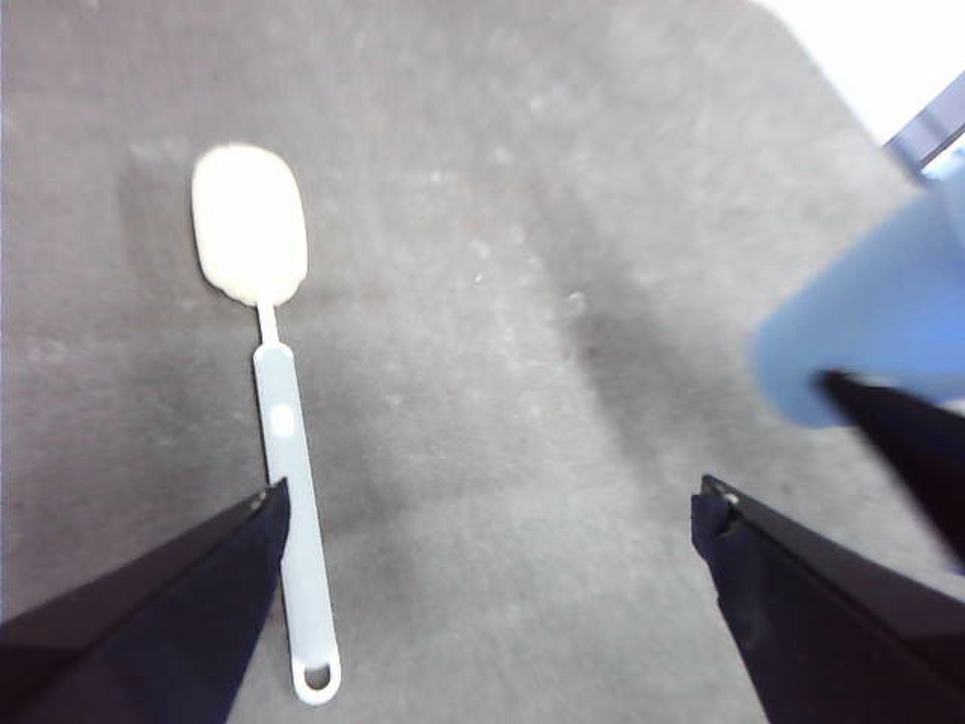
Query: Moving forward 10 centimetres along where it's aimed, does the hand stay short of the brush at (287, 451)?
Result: yes
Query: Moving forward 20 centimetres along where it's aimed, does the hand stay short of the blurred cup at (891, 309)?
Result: no
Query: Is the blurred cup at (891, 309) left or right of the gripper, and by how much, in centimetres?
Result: 12.4 centimetres right
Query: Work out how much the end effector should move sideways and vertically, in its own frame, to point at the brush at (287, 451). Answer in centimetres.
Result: 9.8 centimetres left / 8.2 centimetres down
